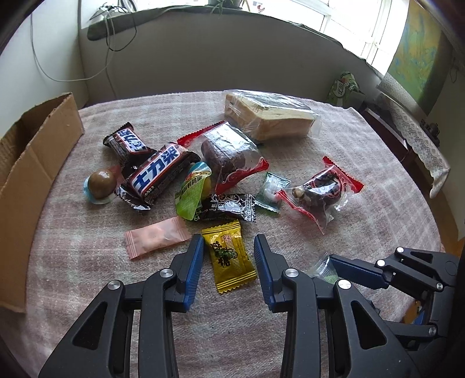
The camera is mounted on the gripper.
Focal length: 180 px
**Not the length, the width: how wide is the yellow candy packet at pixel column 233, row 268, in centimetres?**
roughly 2.4 cm

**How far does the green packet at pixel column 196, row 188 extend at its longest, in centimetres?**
roughly 4.4 cm

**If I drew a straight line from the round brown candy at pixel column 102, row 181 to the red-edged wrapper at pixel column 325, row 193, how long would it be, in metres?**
roughly 0.194 m

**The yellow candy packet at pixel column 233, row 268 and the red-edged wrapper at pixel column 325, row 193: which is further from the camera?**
the red-edged wrapper

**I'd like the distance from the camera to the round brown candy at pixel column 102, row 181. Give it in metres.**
roughly 0.128 m

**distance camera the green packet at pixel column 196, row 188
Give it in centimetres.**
roughly 12.4 cm

